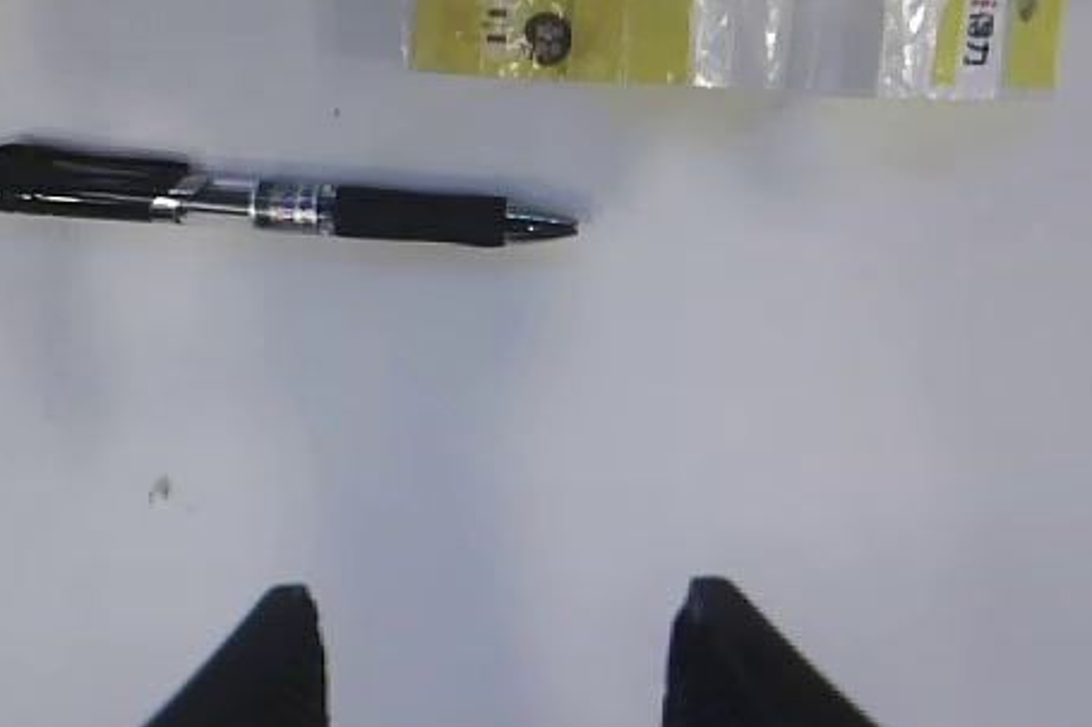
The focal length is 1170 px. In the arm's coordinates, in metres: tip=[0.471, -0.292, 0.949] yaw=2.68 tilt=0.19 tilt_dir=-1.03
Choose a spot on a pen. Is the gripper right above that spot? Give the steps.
Pen: pixel (22, 176)
Where the gripper would land: (583, 268)
Offset right in the picture ≈ -0.127 m
Offset up in the picture ≈ 0.019 m
Picture right, in the arm's axes = (cos(yaw), sin(yaw)) = (cos(2.68), sin(2.68)) = (-0.895, 0.445)
Picture up, in the arm's axes = (-sin(yaw), cos(yaw)) = (-0.445, -0.895)
Move = offset right · picture right + offset up · picture up = -0.127 · (-0.895, 0.445) + 0.019 · (-0.445, -0.895) = (0.105, -0.074) m
Target = tip + move = (0.471, -0.292) + (0.105, -0.074) = (0.576, -0.366) m
Distance to move = √(0.105² + (-0.074)²) = 0.128 m
Lined up (within 0.02 m)? 0.128 ≥ 0.02, so no
